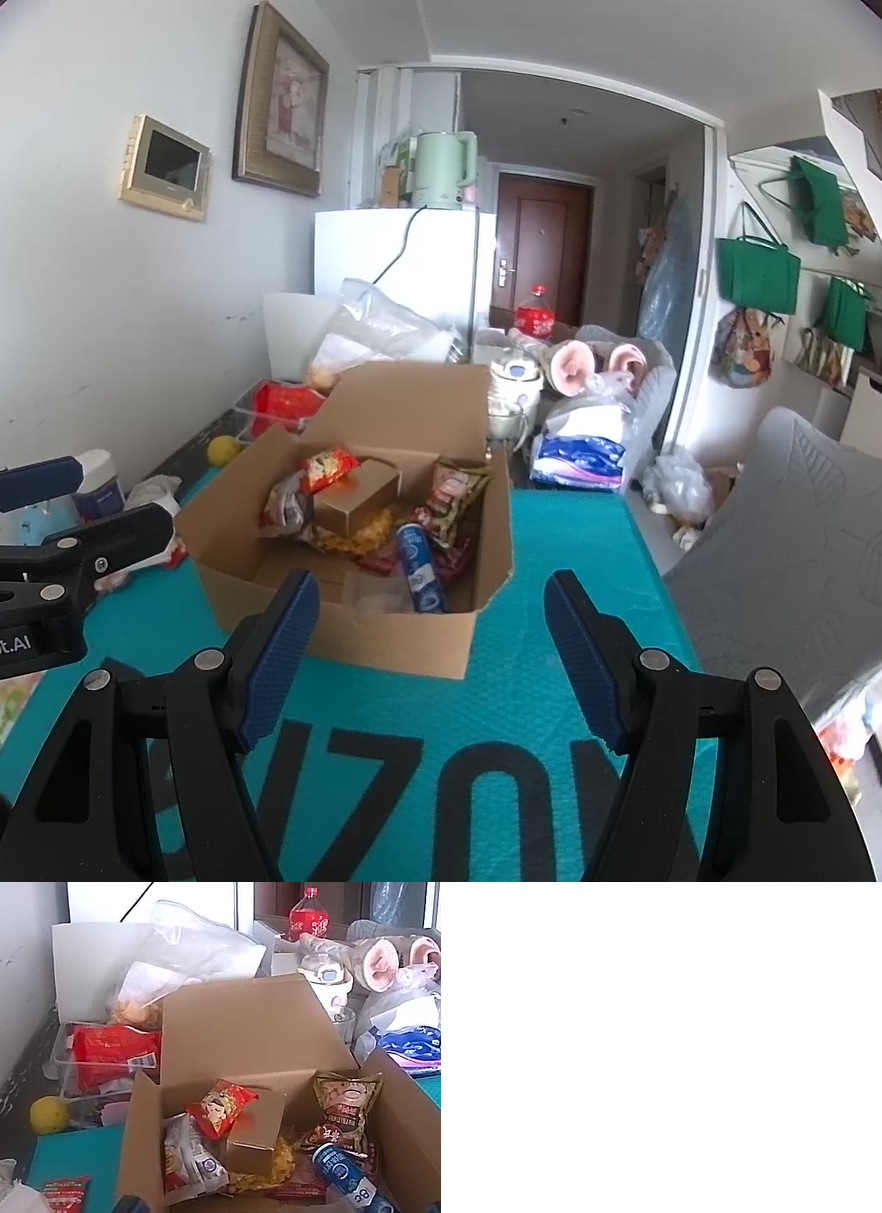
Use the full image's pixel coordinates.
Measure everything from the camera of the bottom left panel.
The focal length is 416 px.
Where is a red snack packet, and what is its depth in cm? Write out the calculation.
Position in the image: (221, 1105)
Edge pixels: (199, 1128), (247, 1088)
Span in the image = √((247 - 199)² + (1128 - 1088)²) = 62 px
Physical span ≈ 6.2 cm
Distance = focal length × physical span / span in the image = 416 × 6.2 / 62 = 41.6 cm
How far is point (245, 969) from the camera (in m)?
0.661
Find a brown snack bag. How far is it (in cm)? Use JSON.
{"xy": [346, 1102], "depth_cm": 42.1}
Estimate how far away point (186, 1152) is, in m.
0.366
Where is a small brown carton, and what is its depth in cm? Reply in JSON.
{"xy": [258, 1139], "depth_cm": 37.6}
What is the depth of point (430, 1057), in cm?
65.5
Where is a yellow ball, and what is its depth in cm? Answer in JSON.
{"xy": [49, 1113], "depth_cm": 47.9}
